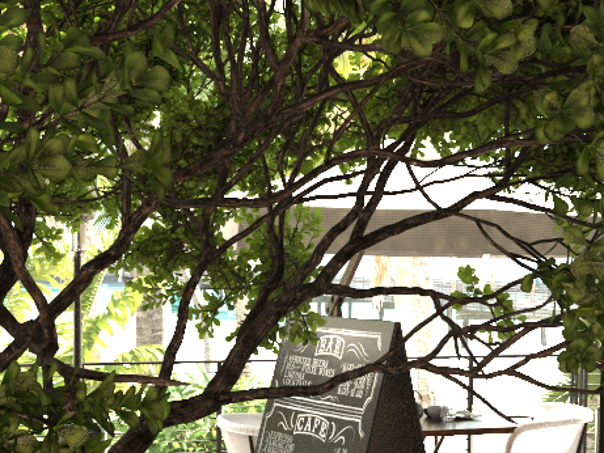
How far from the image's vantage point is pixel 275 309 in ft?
6.70

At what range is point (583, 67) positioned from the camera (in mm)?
1103

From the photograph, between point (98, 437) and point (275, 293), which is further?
point (275, 293)

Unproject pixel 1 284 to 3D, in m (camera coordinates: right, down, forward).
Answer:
(-0.34, 0.07, 1.34)

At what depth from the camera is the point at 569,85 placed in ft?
3.58

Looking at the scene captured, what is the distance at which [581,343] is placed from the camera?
1189 millimetres

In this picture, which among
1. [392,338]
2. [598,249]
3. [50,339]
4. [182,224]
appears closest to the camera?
[598,249]

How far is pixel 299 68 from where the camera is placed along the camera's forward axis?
273cm

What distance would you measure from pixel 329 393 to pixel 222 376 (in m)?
2.70

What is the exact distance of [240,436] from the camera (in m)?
5.93

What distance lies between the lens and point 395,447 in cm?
466

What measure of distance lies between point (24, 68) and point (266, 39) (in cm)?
68

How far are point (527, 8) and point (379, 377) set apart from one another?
233 centimetres

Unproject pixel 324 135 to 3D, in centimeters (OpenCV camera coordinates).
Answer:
(6, -25, 318)

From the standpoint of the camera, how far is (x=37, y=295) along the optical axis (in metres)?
1.07

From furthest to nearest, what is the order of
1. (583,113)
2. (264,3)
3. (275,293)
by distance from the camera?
(275,293) → (264,3) → (583,113)

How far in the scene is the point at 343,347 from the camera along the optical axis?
4.66 m

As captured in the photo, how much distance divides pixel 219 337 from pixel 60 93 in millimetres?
61326

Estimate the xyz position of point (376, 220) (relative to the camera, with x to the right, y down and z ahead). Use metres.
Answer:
(0.33, -0.03, 5.19)

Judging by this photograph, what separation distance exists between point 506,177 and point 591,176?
1.04m

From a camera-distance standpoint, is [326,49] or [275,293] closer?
[326,49]

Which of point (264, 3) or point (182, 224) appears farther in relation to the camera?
point (182, 224)

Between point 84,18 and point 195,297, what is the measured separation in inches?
1072
